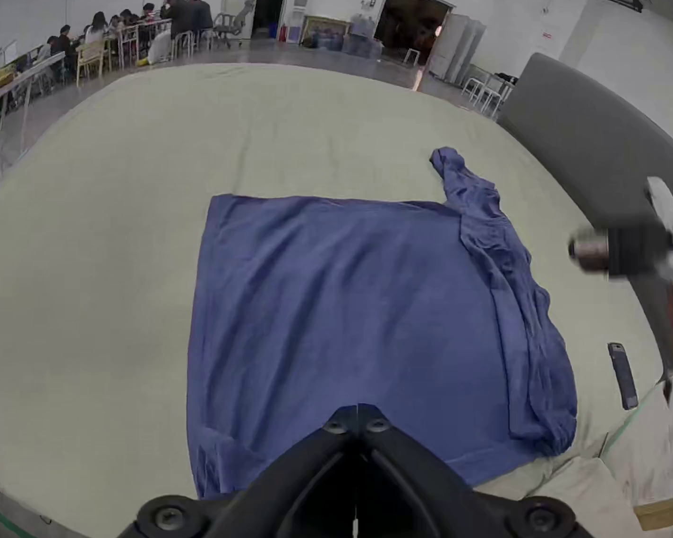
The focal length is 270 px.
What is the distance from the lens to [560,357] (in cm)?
27.8

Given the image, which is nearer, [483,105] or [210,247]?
[210,247]

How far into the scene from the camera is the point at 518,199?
0.585 metres

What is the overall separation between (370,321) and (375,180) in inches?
10.94

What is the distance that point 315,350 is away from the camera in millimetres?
252

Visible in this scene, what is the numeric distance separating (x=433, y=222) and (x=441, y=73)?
6831 millimetres

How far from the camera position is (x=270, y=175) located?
40.9 cm

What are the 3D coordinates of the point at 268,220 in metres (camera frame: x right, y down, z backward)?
(-0.090, -0.064, -0.344)

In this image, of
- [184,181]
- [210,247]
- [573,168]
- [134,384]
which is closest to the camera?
[134,384]

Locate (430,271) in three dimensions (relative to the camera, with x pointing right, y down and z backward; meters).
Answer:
(0.127, 0.002, -0.348)

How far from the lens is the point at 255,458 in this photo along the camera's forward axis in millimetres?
175

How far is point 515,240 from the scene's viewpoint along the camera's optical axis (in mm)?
419

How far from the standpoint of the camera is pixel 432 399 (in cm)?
24.0

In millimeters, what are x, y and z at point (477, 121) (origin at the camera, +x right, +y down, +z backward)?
(642, -702, -1027)

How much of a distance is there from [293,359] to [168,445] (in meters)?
0.144

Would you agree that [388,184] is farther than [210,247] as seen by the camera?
Yes

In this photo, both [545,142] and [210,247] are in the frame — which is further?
[545,142]

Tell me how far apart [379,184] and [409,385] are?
1.101 ft

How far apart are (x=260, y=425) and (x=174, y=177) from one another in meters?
0.384

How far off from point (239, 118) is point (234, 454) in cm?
61.9

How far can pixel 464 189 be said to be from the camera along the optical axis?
497mm

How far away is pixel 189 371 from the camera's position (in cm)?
21.2

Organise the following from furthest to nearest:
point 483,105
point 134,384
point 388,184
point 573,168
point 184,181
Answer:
point 483,105 > point 573,168 > point 388,184 > point 184,181 > point 134,384
